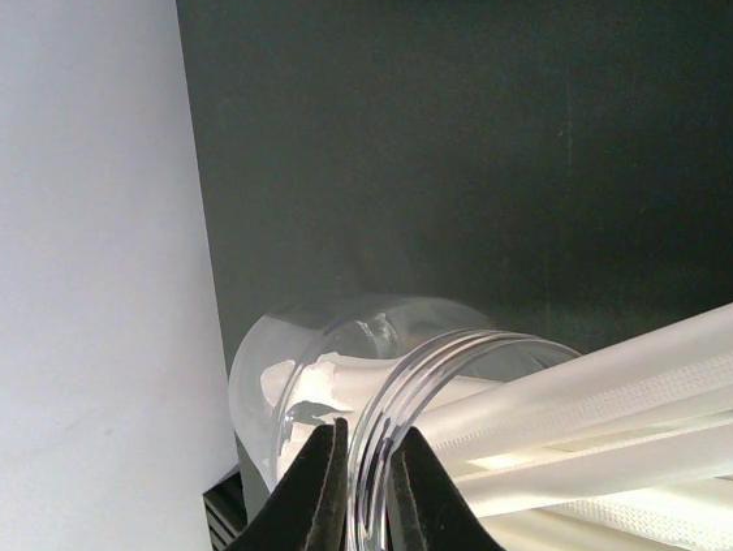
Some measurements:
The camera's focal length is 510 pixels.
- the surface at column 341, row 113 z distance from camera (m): 0.198
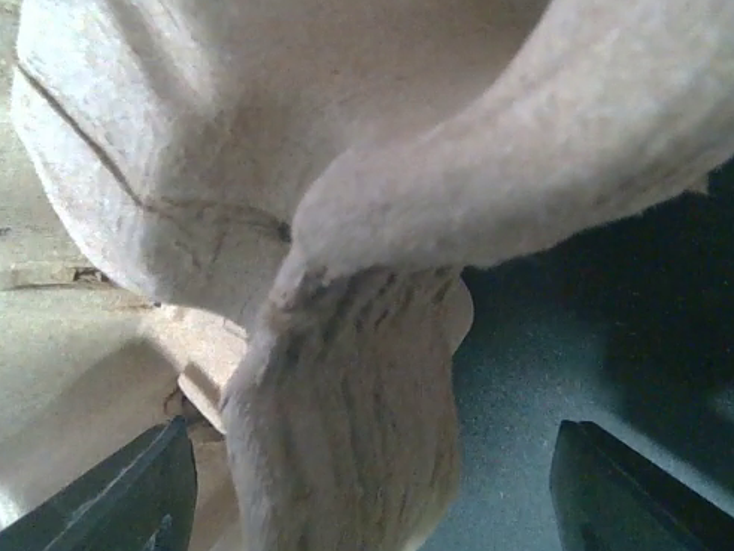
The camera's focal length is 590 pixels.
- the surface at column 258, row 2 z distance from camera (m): 0.058
